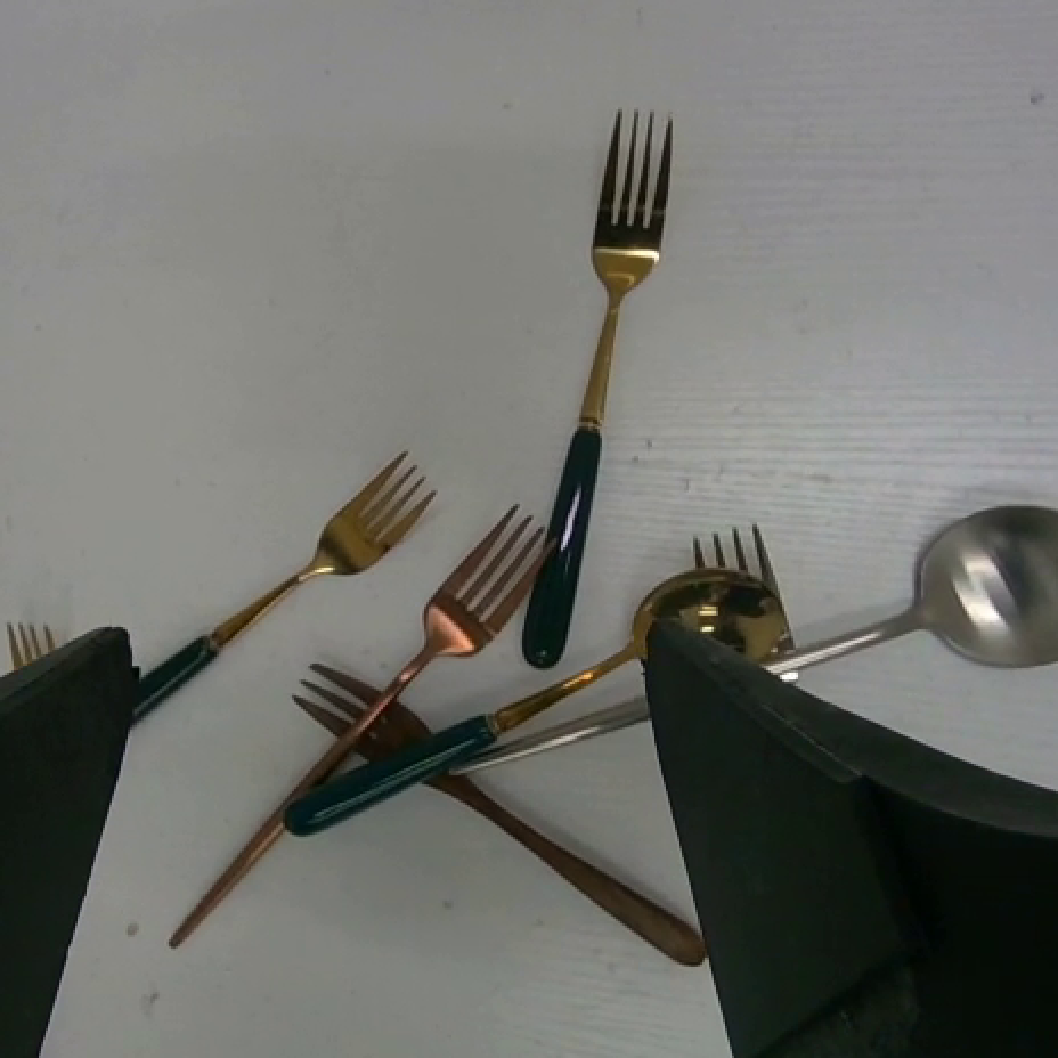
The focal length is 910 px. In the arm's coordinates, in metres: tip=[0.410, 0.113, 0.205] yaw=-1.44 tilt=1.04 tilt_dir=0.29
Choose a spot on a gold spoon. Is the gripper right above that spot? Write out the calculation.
Gold spoon: pixel (564, 698)
Spot straight below the gripper: (537, 647)
Error right in the picture ≈ 0.009 m
Error up in the picture ≈ -0.017 m
Picture right, in the arm's axes = (cos(yaw), sin(yaw)) = (cos(-1.44), sin(-1.44)) = (0.130, -0.991)
Picture up, in the arm's axes = (-sin(yaw), cos(yaw)) = (0.991, 0.130)
Move = error right * picture right + error up * picture up = 0.009 * (0.130, -0.991) + (-0.017) * (0.991, 0.130) = (-0.016, -0.011) m
Goal = tip + move = (0.410, 0.113) + (-0.016, -0.011) = (0.394, 0.102) m
Length of the move = sqrt((-0.016)^2 + (-0.011)^2) = 0.019 m
Lined up (within 0.02 m)? 0.019 < 0.02, so yes
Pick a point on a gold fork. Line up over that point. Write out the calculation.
Gold fork: pixel (598, 361)
Spot straight below the gripper: (537, 647)
Error right in the picture ≈ 0.025 m
Error up in the picture ≈ 0.100 m
Picture right, in the arm's axes = (cos(yaw), sin(yaw)) = (cos(-1.44), sin(-1.44)) = (0.130, -0.991)
Picture up, in the arm's axes = (-sin(yaw), cos(yaw)) = (0.991, 0.130)
Move = error right * picture right + error up * picture up = 0.025 * (0.130, -0.991) + 0.100 * (0.991, 0.130) = (0.102, -0.012) m
Goal = tip + move = (0.410, 0.113) + (0.102, -0.012) = (0.512, 0.101) m
Length of the move = sqrt(0.102^2 + (-0.012)^2) = 0.103 m
Lined up before moving (within 0.02 m)? 0.103 >= 0.02, so no
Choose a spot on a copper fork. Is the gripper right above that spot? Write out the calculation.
Copper fork: pixel (464, 621)
Spot straight below the gripper: (537, 647)
Error right in the picture ≈ -0.026 m
Error up in the picture ≈ 0.009 m
Picture right, in the arm's axes = (cos(yaw), sin(yaw)) = (cos(-1.44), sin(-1.44)) = (0.130, -0.991)
Picture up, in the arm's axes = (-sin(yaw), cos(yaw)) = (0.991, 0.130)
Move = error right * picture right + error up * picture up = -0.026 * (0.130, -0.991) + 0.009 * (0.991, 0.130) = (0.006, 0.027) m
Goal = tip + move = (0.410, 0.113) + (0.006, 0.027) = (0.416, 0.140) m
Length of the move = sqrt(0.006^2 + 0.027^2) = 0.028 m
Lined up (within 0.02 m)? 0.028 >= 0.02, so no
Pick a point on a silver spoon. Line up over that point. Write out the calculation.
Silver spoon: pixel (1013, 584)
Spot straight below the gripper: (537, 647)
Error right in the picture ≈ 0.143 m
Error up in the picture ≈ 0.016 m
Picture right, in the arm's axes = (cos(yaw), sin(yaw)) = (cos(-1.44), sin(-1.44)) = (0.130, -0.991)
Picture up, in the arm's axes = (-sin(yaw), cos(yaw)) = (0.991, 0.130)
Move = error right * picture right + error up * picture up = 0.143 * (0.130, -0.991) + 0.016 * (0.991, 0.130) = (0.034, -0.140) m
Goal = tip + move = (0.410, 0.113) + (0.034, -0.140) = (0.444, -0.027) m
Length of the move = sqrt(0.034^2 + (-0.140)^2) = 0.144 m
Lined up before moving (within 0.02 m)? 0.144 >= 0.02, so no
